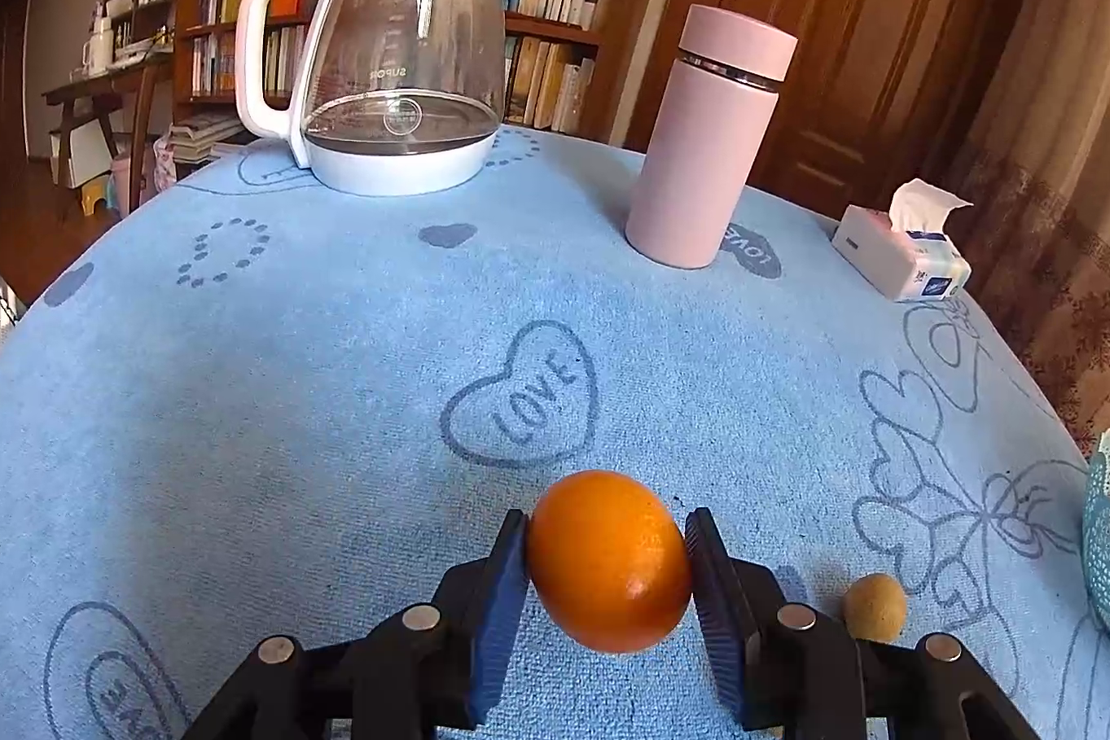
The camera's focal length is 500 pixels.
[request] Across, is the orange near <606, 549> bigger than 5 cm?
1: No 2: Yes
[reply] 1
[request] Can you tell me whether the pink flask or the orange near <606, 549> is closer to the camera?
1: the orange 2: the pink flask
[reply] 1
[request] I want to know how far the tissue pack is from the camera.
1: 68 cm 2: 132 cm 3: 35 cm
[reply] 3
